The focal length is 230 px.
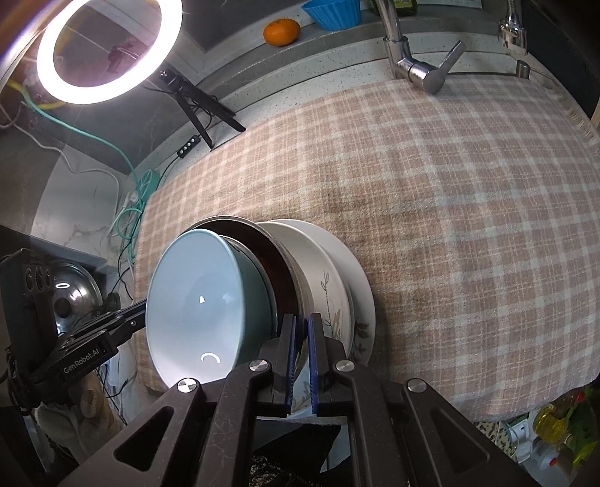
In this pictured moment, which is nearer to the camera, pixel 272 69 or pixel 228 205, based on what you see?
pixel 228 205

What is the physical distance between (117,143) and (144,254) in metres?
0.377

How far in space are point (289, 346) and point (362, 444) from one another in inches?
2.10

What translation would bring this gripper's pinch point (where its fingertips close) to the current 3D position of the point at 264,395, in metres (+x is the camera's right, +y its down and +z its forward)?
(-0.014, 0.010, -0.060)

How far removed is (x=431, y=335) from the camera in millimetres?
175

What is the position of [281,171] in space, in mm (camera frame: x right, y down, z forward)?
(-26, -116, 287)

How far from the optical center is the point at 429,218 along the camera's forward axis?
19.8 cm

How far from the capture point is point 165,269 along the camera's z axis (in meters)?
0.162

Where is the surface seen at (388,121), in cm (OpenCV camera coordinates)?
(10.9, -17.5, 23.8)

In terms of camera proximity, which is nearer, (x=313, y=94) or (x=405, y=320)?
(x=405, y=320)

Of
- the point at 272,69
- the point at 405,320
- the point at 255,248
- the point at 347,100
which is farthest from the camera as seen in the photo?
the point at 272,69

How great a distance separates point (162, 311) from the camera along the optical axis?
0.157 meters

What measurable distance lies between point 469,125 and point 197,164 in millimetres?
454

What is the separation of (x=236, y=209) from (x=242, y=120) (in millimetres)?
264

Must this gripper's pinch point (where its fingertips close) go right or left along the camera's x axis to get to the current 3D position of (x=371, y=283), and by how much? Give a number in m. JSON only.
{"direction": "right", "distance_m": 0.064}

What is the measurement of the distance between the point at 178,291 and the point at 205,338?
44 mm

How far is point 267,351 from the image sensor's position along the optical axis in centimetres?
9.1

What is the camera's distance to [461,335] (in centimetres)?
16.3

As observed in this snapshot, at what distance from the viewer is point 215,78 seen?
0.389m

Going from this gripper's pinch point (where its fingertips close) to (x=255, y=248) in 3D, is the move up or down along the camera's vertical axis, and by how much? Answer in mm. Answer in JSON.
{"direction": "up", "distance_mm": 44}

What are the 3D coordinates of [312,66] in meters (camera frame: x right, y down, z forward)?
(0.022, -0.383, 0.338)

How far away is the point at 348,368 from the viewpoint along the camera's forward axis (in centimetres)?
7.7

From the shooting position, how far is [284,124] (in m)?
0.315

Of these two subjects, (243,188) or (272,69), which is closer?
(243,188)

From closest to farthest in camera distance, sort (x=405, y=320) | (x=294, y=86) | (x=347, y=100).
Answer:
(x=405, y=320) < (x=347, y=100) < (x=294, y=86)

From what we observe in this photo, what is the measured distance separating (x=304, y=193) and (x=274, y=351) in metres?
0.204

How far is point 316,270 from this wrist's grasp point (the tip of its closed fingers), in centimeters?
6.9
